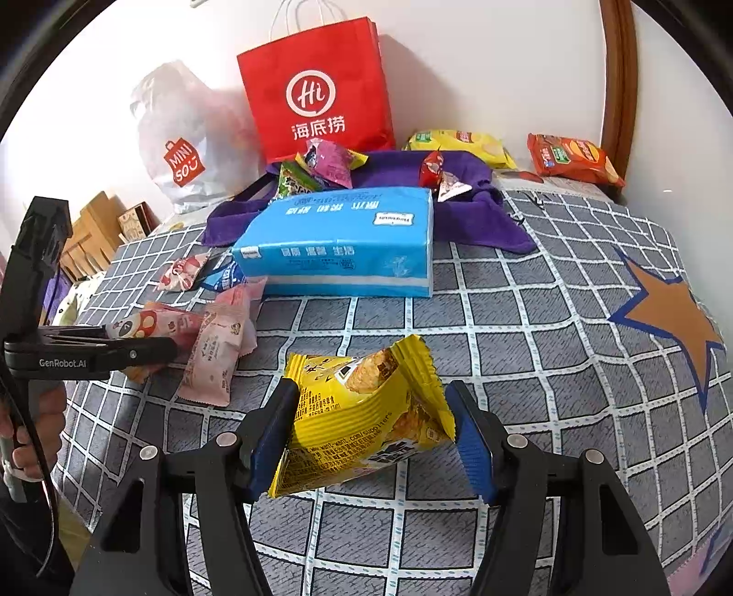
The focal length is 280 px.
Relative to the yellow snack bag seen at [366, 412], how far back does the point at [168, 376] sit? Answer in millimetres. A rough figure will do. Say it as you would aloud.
ninety-six millimetres
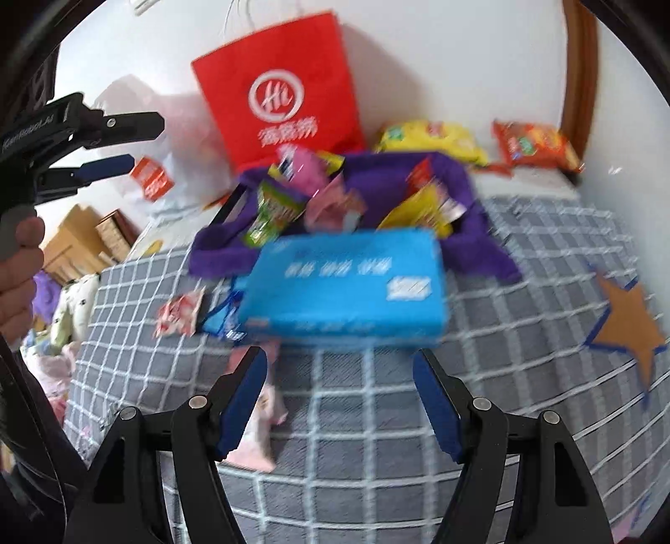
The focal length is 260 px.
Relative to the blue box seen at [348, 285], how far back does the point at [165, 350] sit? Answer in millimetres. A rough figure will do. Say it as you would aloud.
sixty-five millimetres
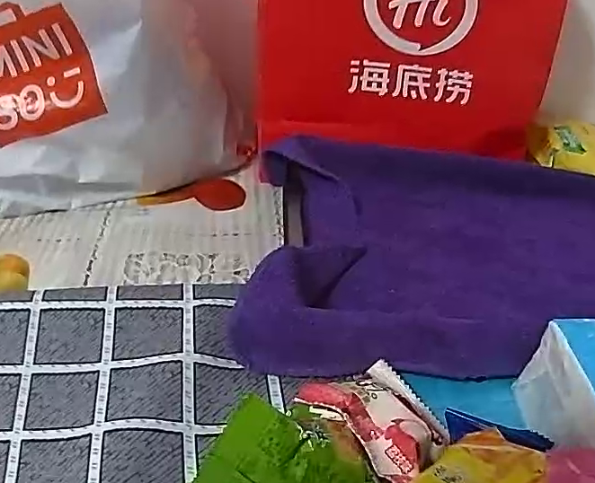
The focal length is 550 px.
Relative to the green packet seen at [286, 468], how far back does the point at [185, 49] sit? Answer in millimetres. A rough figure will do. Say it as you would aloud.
one hundred ninety-six millimetres
